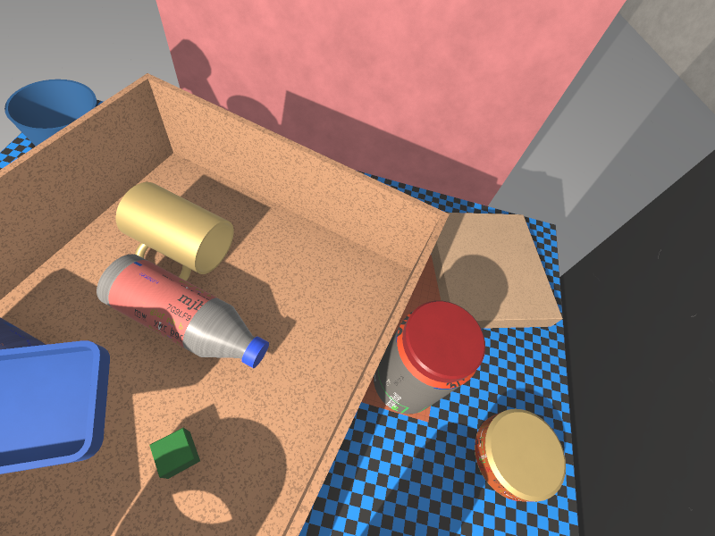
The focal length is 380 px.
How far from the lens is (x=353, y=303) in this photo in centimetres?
47.7

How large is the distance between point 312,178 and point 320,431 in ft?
0.941

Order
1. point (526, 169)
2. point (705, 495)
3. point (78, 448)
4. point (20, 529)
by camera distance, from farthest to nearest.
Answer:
point (526, 169) → point (705, 495) → point (20, 529) → point (78, 448)

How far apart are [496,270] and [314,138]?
0.630 m

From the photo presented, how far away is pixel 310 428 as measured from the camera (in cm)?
39.6

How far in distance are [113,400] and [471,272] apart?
427 mm

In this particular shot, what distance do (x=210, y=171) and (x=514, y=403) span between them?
0.504 metres

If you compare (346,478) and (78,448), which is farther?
(346,478)

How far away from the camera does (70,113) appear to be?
49.1cm

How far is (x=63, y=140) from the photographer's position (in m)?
0.399

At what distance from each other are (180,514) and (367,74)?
0.784 metres

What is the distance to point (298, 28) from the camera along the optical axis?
74.2 centimetres

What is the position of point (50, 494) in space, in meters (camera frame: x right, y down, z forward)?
(-0.271, 0.200, 0.337)

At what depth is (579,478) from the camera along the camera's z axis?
1.760 ft

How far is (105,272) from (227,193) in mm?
198

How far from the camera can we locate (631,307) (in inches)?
20.71

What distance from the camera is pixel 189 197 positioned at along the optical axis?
1.712 feet

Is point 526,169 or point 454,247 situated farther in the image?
point 526,169

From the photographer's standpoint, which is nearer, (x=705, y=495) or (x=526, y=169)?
(x=705, y=495)

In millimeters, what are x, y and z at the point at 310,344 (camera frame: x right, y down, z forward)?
(-54, 88, 442)

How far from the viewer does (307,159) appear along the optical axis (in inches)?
17.40

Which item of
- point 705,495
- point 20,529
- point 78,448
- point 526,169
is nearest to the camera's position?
point 78,448

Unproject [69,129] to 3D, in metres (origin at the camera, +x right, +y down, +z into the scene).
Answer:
(-0.303, -0.146, 0.402)
